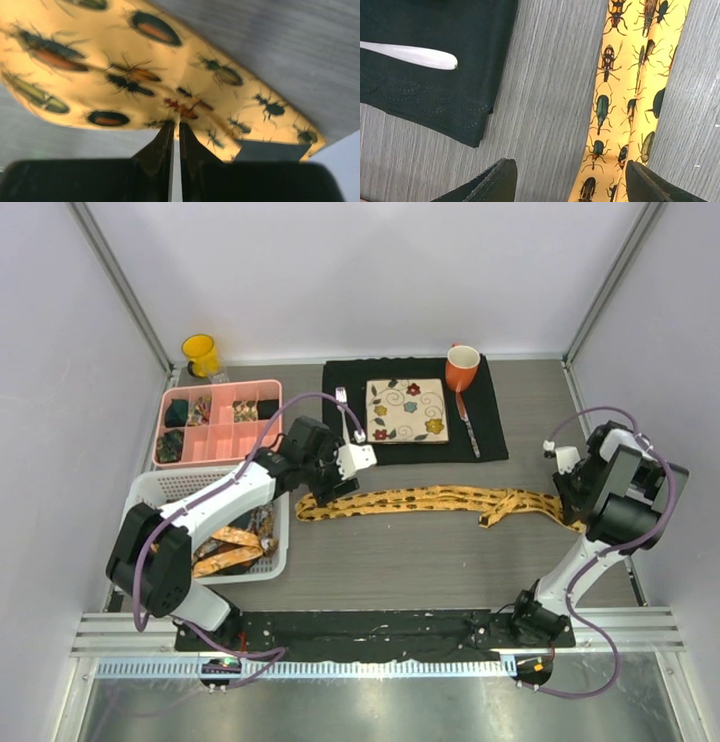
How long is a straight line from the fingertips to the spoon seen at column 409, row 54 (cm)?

19.8

